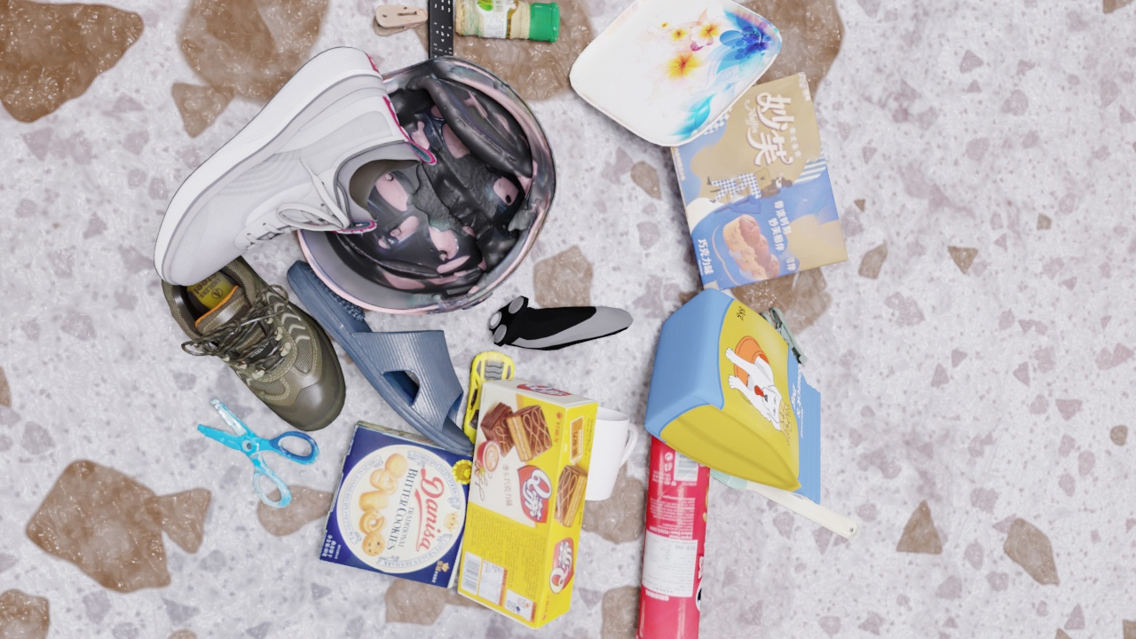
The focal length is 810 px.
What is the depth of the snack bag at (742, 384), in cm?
86.9
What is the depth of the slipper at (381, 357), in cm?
83.1
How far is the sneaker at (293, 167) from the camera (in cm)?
70.6
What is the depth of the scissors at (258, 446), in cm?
84.1
